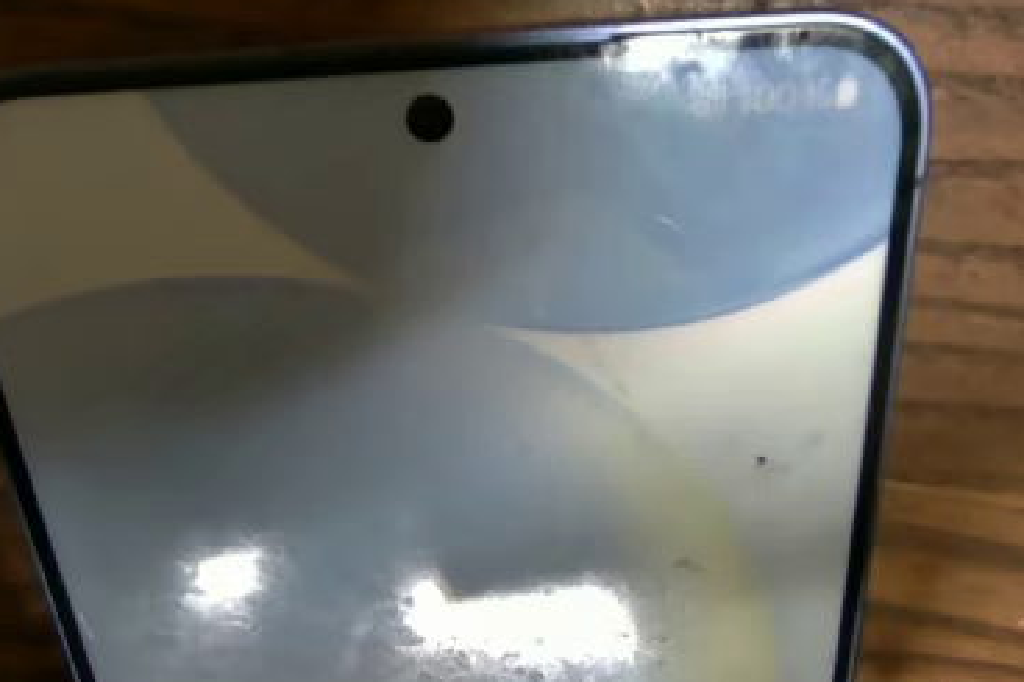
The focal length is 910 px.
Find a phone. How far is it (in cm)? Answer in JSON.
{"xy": [429, 310], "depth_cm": 7.6}
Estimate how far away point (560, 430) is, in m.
0.082
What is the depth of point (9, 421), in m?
0.079
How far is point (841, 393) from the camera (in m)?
0.082
